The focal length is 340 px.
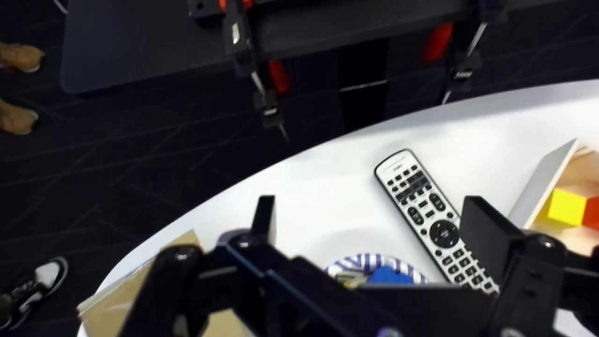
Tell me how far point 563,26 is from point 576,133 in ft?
3.477

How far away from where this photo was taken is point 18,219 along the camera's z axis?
1371 millimetres

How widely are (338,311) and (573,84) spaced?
45.8cm

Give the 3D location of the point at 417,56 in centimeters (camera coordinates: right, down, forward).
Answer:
(41.9, -40.9, 124.9)

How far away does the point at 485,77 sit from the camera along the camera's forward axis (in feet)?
3.820

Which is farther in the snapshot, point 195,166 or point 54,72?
point 54,72

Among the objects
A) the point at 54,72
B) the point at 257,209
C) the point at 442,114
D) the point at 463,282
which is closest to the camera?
the point at 257,209

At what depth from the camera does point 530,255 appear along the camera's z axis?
0.106 metres

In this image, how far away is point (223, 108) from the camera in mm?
1343

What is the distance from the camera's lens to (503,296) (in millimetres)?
82

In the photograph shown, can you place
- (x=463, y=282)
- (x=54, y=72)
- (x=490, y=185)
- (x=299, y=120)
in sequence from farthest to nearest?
(x=54, y=72)
(x=299, y=120)
(x=490, y=185)
(x=463, y=282)

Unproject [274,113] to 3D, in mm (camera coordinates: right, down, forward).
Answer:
(-29, -58, 361)

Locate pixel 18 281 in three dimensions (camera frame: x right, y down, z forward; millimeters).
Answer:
(-1036, 412, 1256)

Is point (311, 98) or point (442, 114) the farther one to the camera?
point (311, 98)

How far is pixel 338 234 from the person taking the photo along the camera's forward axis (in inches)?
15.64

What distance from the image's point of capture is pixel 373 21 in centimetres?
29.7

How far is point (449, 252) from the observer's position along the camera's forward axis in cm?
35.7

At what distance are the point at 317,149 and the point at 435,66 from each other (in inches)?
38.74

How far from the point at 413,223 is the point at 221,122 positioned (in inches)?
42.60

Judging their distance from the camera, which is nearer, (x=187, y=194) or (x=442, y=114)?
(x=442, y=114)

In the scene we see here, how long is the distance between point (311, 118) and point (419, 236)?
95.0 cm

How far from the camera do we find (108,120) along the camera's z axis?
1424 millimetres

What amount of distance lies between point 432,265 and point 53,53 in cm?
187.5
